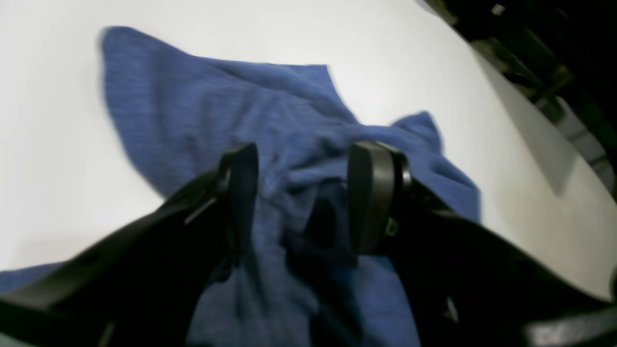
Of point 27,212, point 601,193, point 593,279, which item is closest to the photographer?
point 27,212

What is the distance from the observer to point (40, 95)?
0.563 feet

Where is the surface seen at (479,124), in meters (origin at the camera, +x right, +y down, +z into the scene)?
(0.240, -0.076, 0.378)

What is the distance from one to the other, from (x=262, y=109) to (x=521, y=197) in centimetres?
34.7

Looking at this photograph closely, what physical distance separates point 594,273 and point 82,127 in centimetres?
55.3

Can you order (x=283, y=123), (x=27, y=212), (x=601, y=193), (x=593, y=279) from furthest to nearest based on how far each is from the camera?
1. (x=601, y=193)
2. (x=593, y=279)
3. (x=283, y=123)
4. (x=27, y=212)

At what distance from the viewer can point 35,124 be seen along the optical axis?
0.163m

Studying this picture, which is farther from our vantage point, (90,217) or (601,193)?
(601,193)

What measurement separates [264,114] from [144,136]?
86 millimetres

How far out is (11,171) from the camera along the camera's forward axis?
146 mm

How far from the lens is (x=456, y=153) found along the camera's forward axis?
0.323 m

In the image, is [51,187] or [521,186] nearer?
[51,187]

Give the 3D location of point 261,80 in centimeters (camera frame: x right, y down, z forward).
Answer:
(-4.5, -8.4, 22.9)

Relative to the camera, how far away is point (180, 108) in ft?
0.624

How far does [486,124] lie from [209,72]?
14.93 inches

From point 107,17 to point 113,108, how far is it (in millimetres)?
109

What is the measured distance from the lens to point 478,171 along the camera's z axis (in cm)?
32.5

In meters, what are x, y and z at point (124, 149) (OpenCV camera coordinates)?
(-0.125, -0.018, 0.172)

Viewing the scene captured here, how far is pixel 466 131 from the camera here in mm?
355

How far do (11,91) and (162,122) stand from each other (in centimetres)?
9.5

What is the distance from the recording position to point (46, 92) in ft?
0.571

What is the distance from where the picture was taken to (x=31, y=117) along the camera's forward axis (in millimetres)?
163
